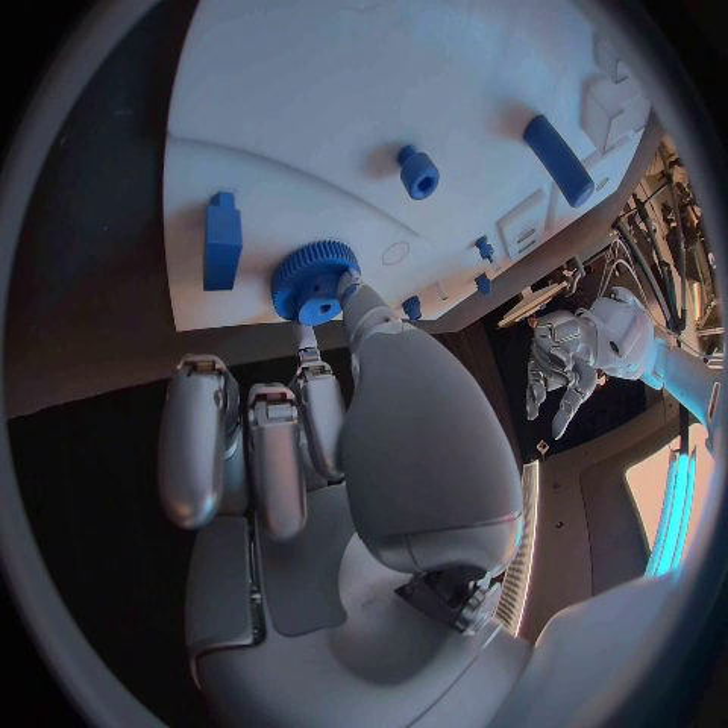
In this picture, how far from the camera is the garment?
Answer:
The camera can't see the garment from here.
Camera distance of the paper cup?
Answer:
No paper cup in view, so I can't say.
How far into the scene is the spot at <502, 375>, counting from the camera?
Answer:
It's roughly 219.6 cm from the lens.
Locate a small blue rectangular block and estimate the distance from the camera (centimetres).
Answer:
<223, 240>, 5.3 cm
